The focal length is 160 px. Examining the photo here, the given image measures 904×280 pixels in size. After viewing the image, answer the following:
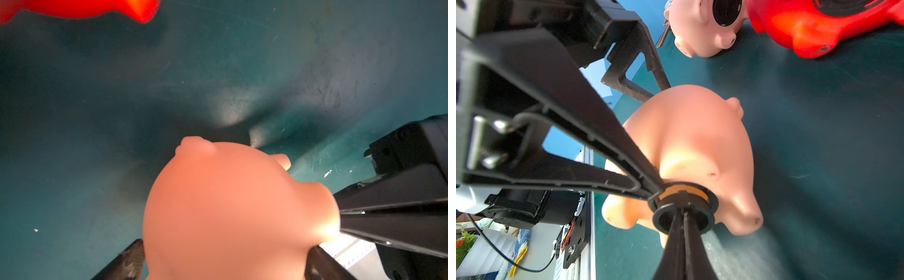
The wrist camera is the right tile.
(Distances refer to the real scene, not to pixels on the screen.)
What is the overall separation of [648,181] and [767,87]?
0.154 meters

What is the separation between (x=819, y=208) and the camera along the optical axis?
101 mm

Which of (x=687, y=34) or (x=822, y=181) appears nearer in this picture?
(x=822, y=181)

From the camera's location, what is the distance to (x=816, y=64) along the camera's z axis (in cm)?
14.3

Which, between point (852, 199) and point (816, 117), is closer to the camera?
point (852, 199)

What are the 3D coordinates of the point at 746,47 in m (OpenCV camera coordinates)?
(0.094, -0.112, 0.219)

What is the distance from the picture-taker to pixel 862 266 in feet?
0.268

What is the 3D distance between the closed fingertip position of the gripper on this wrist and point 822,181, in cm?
9.9

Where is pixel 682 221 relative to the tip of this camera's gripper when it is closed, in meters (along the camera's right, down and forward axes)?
(0.001, -0.008, -0.014)

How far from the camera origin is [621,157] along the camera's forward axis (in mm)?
75

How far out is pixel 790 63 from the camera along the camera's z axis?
0.160 m

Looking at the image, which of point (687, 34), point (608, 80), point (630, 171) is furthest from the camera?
point (687, 34)

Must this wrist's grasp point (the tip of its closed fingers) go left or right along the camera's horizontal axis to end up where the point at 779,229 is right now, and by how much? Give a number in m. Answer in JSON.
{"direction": "right", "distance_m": 0.070}

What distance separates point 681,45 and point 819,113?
0.637 ft

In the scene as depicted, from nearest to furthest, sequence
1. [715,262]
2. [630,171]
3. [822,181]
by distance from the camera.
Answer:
[630,171]
[822,181]
[715,262]

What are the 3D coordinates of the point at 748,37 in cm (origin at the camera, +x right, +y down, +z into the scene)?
(9.9, -12.9, 22.6)

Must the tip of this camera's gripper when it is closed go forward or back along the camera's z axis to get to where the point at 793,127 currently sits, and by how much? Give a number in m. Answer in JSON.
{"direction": "forward", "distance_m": 0.038}

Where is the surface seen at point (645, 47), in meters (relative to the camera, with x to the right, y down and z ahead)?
(-0.030, -0.072, 0.142)

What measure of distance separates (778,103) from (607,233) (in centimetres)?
28.7

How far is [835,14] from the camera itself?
117mm

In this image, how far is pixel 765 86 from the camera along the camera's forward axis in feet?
0.555

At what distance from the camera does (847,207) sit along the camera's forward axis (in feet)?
0.307

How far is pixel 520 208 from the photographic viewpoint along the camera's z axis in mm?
268

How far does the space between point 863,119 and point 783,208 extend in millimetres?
78

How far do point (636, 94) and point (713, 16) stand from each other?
140mm

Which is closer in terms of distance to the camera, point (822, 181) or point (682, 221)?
point (682, 221)

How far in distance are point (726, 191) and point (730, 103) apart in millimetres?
59
